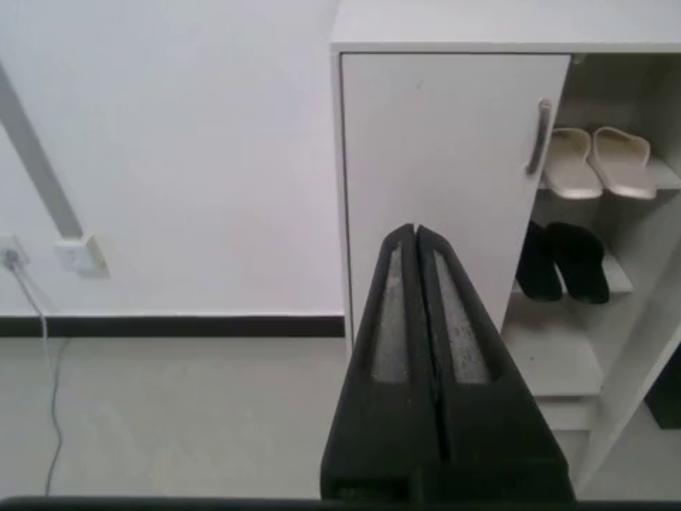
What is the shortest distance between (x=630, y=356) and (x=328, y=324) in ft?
1.81

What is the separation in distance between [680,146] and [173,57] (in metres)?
0.69

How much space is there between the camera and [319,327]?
0.98 meters

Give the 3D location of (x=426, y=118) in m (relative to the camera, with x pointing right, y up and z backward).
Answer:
(0.083, 0.133, -0.450)

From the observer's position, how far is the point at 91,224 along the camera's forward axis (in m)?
0.85

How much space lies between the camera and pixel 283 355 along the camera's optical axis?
38.19 inches

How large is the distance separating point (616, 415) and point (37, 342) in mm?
1124

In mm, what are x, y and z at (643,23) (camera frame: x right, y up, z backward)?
(304, 233, -448)

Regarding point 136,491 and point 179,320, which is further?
point 179,320

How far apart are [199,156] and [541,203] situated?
571 millimetres

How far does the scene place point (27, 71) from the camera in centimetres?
69.6

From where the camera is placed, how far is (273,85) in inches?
26.97

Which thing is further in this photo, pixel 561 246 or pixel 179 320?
pixel 179 320

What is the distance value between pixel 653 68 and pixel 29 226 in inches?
40.67

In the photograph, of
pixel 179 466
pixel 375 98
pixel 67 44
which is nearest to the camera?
pixel 375 98

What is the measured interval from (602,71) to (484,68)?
1.153 ft

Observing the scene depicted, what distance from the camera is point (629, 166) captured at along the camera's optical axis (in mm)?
557

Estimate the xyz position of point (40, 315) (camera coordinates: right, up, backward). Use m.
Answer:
(-0.602, -0.122, -0.989)

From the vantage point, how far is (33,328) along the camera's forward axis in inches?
40.18

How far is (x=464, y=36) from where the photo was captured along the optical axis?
414 millimetres

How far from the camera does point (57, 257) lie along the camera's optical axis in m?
0.90

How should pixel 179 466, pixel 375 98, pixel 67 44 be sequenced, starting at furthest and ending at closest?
pixel 179 466, pixel 67 44, pixel 375 98

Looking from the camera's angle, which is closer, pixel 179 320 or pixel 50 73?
pixel 50 73
